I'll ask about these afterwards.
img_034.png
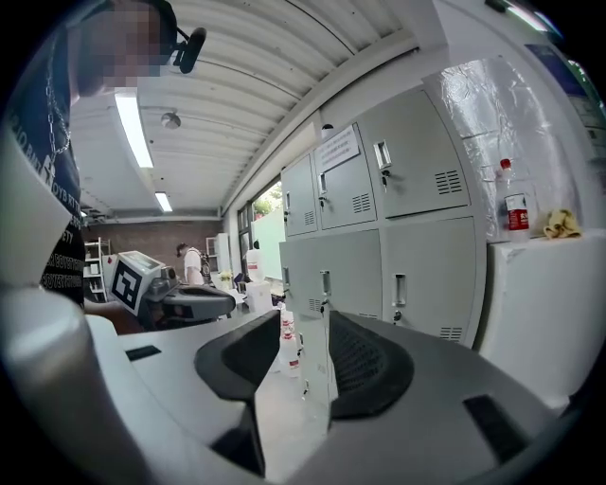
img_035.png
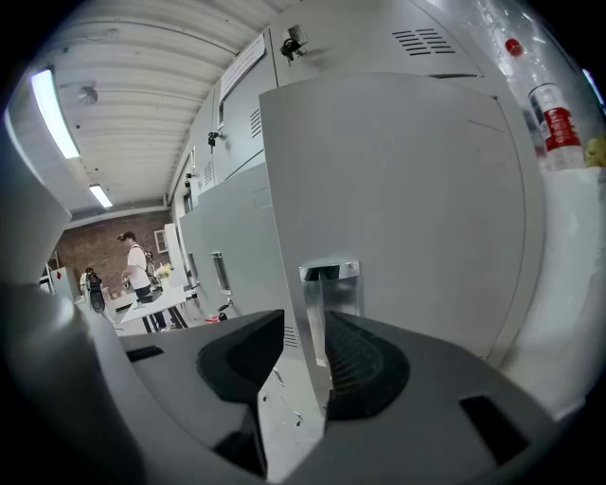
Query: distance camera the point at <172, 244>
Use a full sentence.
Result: From the viewpoint of this photo, the point at <172, 244> is 2.9 m away.
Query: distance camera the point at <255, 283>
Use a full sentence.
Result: Relative to the camera, the point at <255, 283> sits at a depth of 0.3 m.
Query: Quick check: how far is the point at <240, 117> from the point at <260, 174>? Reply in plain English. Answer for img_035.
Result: Straight-line distance, the point at <240, 117> to the point at <260, 174>: 0.2 m.
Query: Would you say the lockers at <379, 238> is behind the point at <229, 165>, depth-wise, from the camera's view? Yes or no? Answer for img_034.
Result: no
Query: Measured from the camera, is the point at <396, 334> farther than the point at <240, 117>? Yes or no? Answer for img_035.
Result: no
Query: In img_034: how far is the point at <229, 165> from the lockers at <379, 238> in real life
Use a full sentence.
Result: The distance of the lockers at <379, 238> from the point at <229, 165> is about 2.9 m.
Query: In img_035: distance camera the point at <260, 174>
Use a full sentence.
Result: The distance from the camera to the point at <260, 174> is 0.2 m.
